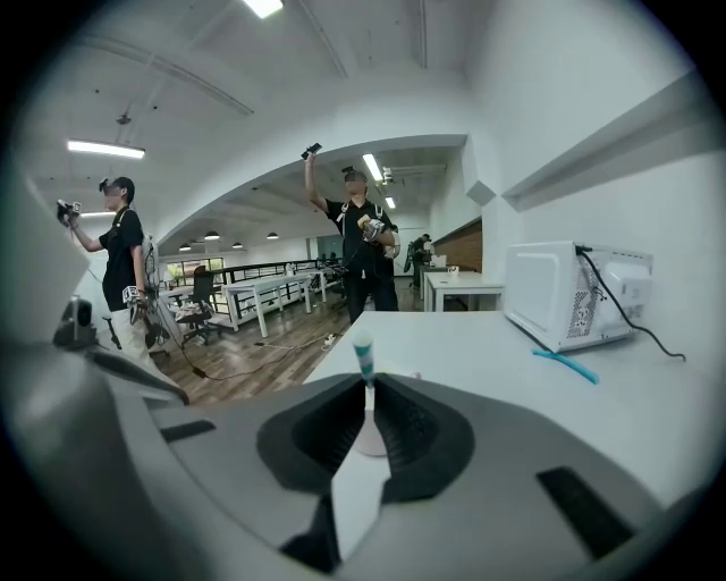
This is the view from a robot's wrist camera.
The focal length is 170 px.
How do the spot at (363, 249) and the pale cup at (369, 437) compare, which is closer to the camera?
the pale cup at (369, 437)

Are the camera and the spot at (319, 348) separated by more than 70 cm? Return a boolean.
true

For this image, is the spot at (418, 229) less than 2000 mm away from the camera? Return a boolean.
false

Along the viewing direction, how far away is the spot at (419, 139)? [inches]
51.7 in

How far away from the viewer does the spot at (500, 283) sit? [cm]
124.5 cm

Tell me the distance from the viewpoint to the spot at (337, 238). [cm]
467.4 cm

